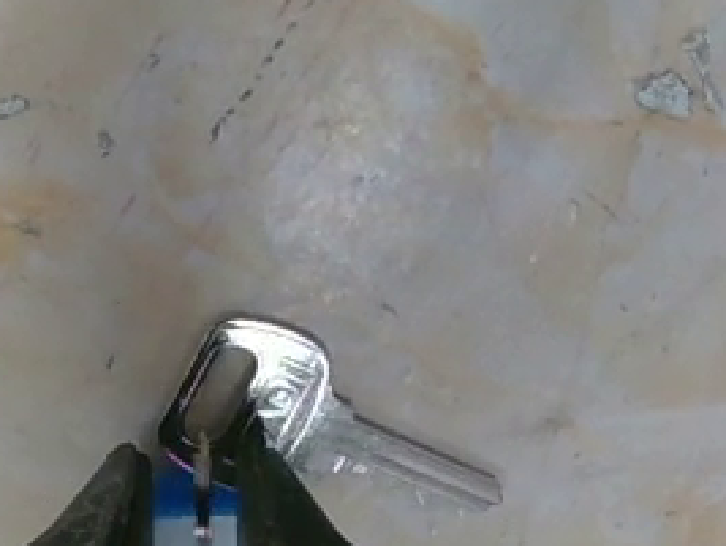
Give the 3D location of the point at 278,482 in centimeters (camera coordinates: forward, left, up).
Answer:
(12.3, 1.0, -2.4)

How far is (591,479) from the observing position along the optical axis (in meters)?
0.167

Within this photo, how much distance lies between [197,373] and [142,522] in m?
0.027

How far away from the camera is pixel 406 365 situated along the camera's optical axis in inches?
6.03

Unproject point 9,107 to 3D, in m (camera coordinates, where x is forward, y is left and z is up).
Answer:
(0.129, 0.044, 0.021)

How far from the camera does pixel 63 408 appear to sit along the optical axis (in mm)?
144

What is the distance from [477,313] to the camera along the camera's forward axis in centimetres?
15.3

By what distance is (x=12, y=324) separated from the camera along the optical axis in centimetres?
13.8

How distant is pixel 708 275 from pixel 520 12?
0.048 m

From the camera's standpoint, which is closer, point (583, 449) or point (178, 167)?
point (178, 167)

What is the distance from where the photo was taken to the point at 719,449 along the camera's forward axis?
0.170 metres

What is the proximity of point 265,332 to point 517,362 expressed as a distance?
0.038 m

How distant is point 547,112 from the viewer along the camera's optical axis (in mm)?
145

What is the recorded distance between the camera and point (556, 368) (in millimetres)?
159

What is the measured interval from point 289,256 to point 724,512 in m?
0.084

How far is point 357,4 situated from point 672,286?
6.2 centimetres

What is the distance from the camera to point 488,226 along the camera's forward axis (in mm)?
148

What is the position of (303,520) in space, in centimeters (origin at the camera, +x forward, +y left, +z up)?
(10.9, 0.6, -2.5)

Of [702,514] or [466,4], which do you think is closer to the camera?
[466,4]

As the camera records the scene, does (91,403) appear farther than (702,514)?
No

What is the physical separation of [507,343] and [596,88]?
3.7 cm
